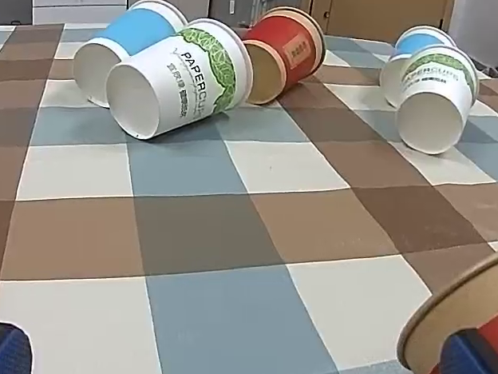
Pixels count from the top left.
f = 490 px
### If I drag the white cup at pixel (195, 75) straight toward the red paper cup at pixel (288, 46), which way does it move in the image, right or left?
right

### If I put my fingers on the left side of the blue cup at pixel (151, 21), from the camera's view, are they between the blue cup at pixel (151, 21) and the red paper cup at pixel (288, 46)?
no

### A person stands in front of the camera, facing it. Which of their hands, left or right, is farther from the blue cup at pixel (151, 21)?
left

